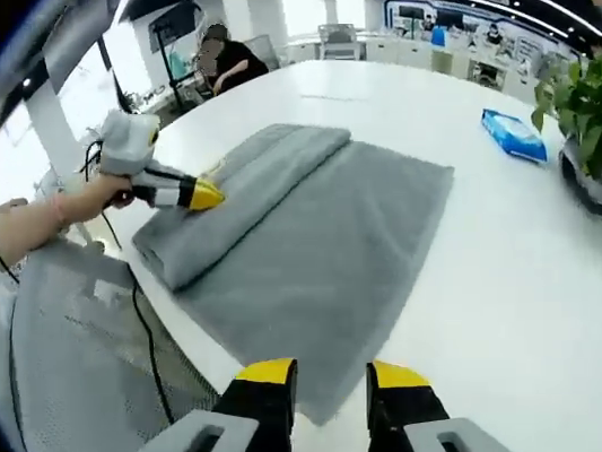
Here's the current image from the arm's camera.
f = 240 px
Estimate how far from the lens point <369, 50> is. 205.6 centimeters
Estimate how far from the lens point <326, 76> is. 76.7 centimeters
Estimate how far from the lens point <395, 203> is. 26.3 centimeters
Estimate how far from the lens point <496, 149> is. 32.1 centimeters
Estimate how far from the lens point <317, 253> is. 23.6 centimeters
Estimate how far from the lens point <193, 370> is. 17.8 centimeters
